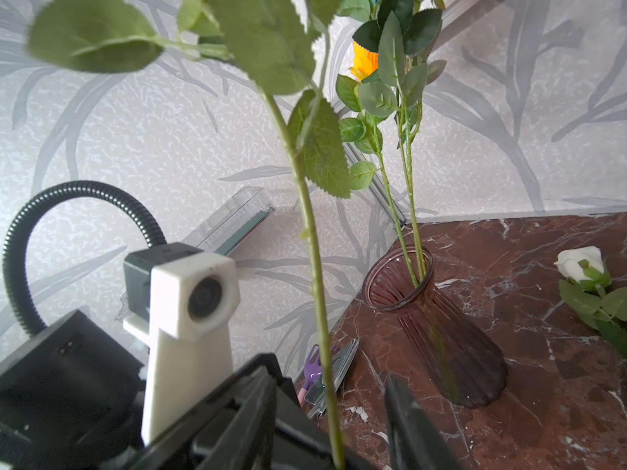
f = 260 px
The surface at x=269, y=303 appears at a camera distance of 72.0 cm.
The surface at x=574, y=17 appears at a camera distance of 32.4 cm.
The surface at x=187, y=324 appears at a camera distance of 11.9 cm.
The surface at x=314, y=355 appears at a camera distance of 63.7 cm.
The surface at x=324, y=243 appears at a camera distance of 78.3 cm.
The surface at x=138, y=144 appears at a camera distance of 59.5 cm.
